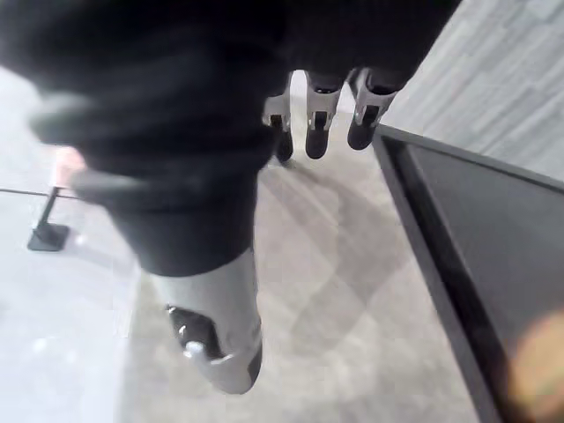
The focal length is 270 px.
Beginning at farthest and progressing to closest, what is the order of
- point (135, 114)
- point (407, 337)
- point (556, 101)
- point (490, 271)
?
point (556, 101)
point (490, 271)
point (407, 337)
point (135, 114)

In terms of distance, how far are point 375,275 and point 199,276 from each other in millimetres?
157

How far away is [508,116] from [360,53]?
832 millimetres

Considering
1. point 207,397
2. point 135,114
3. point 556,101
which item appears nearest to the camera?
point 135,114

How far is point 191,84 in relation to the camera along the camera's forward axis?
0.144ft

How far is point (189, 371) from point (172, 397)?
0.039 ft

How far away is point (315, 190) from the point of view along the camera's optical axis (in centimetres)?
22.2

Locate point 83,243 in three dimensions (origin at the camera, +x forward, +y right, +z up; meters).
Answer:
(0.610, -0.428, -0.048)

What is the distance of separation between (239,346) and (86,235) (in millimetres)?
688

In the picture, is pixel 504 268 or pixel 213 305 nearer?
pixel 213 305

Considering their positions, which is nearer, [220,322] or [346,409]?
[220,322]

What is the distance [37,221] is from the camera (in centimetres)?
60.7

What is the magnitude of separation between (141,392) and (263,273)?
8.4cm

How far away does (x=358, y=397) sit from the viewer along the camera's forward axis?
14.5cm

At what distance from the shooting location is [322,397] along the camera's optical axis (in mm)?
139

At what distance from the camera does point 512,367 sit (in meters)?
0.17

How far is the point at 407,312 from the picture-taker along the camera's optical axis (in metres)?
0.18

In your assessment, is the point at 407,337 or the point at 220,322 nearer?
the point at 220,322

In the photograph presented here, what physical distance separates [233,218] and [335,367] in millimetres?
128

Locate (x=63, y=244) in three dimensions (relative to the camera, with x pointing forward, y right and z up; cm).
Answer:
(59.2, -46.0, -4.9)

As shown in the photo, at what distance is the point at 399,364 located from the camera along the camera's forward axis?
6.26 inches

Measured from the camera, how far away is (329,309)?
16.6 cm

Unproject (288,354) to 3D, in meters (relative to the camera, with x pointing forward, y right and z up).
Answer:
(0.145, 0.008, -0.071)
